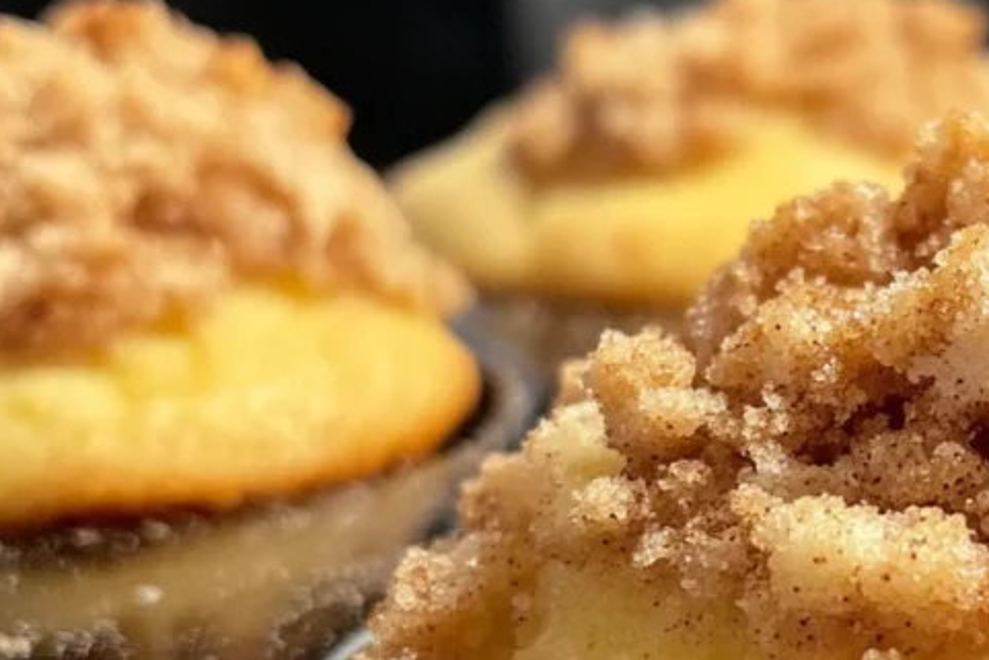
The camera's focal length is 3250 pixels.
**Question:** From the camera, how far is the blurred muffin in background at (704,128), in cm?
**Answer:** 32.2

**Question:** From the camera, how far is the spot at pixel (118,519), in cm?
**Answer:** 24.4

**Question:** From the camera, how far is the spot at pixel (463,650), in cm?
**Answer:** 19.4

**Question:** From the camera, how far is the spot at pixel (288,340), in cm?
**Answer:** 25.8

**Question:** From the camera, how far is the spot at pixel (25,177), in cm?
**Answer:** 24.6

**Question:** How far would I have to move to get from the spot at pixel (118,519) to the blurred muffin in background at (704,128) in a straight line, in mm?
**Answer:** 95

